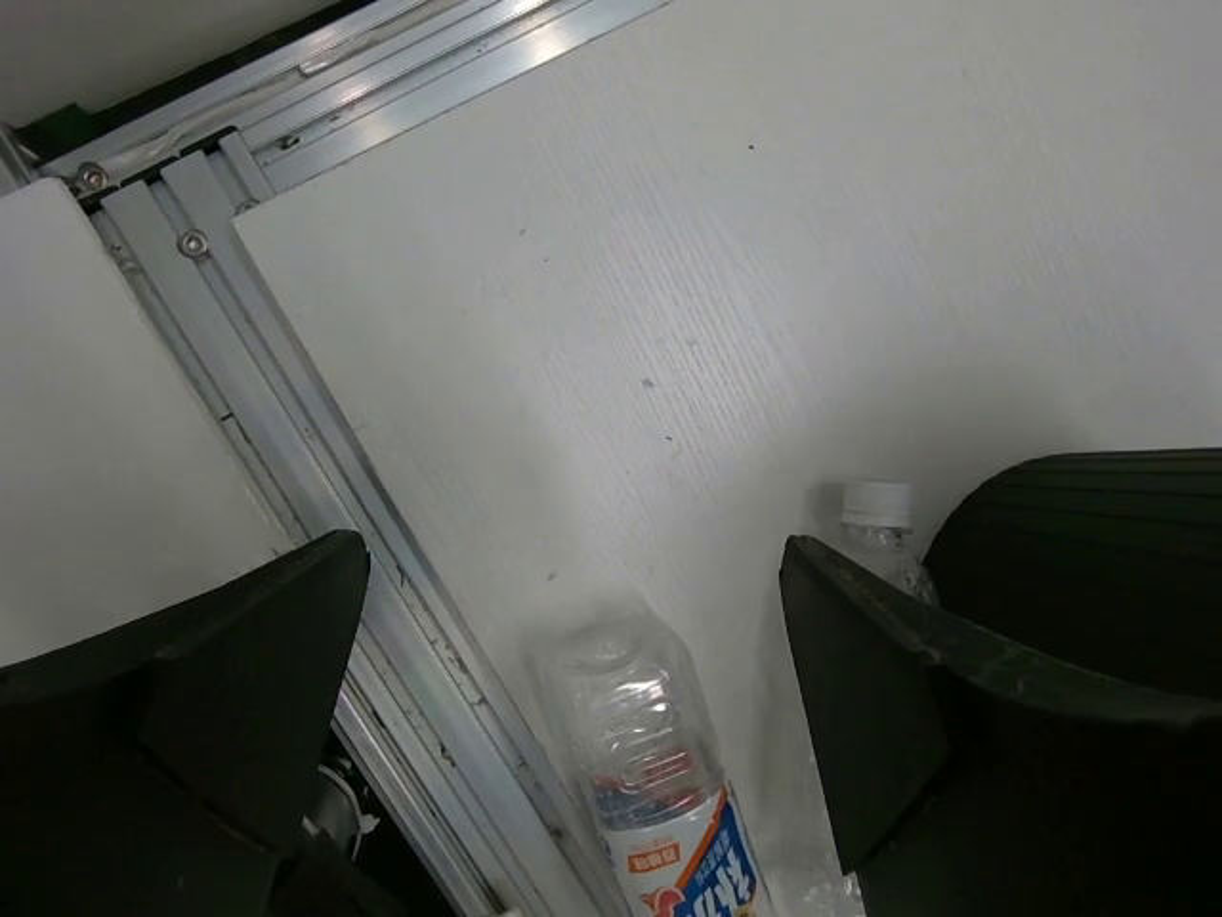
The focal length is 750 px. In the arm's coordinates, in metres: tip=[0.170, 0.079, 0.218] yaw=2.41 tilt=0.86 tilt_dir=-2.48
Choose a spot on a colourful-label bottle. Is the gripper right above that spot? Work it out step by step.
Colourful-label bottle: pixel (650, 767)
Where the gripper would land: (499, 484)
Gap right in the picture ≈ 0.060 m
Gap up in the picture ≈ -0.117 m
Picture right, in the arm's axes = (cos(yaw), sin(yaw)) = (cos(2.41), sin(2.41)) = (-0.744, 0.668)
Picture up, in the arm's axes = (-sin(yaw), cos(yaw)) = (-0.668, -0.744)
Move = gap right × picture right + gap up × picture up = 0.060 × (-0.744, 0.668) + (-0.117) × (-0.668, -0.744) = (0.034, 0.127) m
New position = tip + move = (0.170, 0.079) + (0.034, 0.127) = (0.204, 0.206) m
Length of the move = √(0.034² + 0.127²) = 0.131 m
Lined up (within 0.02 m)? 0.131 ≥ 0.02, so no
